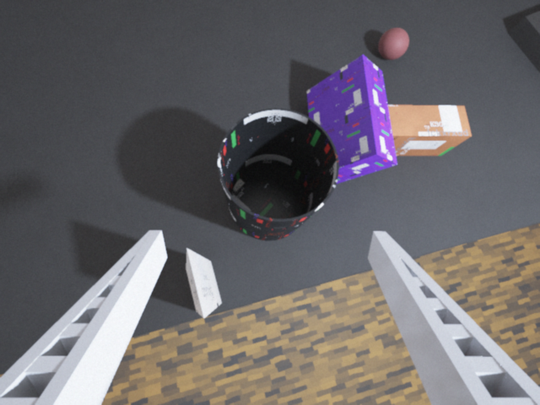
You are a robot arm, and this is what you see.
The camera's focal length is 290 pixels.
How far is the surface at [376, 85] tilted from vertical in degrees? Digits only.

52

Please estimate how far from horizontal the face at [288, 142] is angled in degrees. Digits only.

89

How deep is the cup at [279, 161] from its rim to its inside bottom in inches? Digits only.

4.8

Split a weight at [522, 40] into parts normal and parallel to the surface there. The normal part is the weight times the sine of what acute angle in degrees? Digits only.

0

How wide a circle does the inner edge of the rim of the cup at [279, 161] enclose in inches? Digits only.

3.8

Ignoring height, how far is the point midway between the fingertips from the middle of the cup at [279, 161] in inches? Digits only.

3.2

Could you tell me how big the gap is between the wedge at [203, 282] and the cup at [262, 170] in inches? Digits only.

1.9

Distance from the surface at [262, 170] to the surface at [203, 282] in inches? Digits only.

6.8

